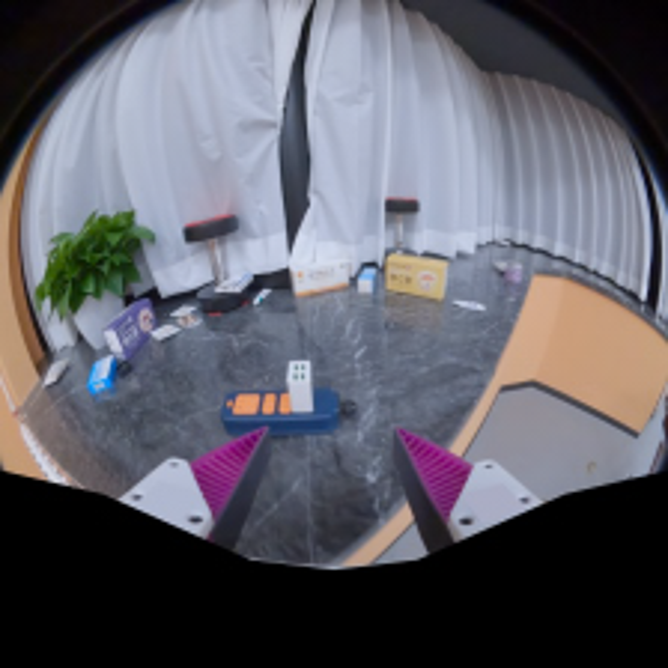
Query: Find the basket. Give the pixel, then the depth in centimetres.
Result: I can't see the basket here.
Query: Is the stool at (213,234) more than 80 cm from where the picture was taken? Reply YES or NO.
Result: NO.
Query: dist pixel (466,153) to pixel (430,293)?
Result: Roughly 79 cm.
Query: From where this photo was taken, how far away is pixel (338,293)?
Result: Roughly 76 cm.
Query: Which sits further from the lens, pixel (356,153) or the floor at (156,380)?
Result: Pixel (356,153).
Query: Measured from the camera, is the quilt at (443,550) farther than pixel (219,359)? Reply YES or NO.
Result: I can't see the quilt here.
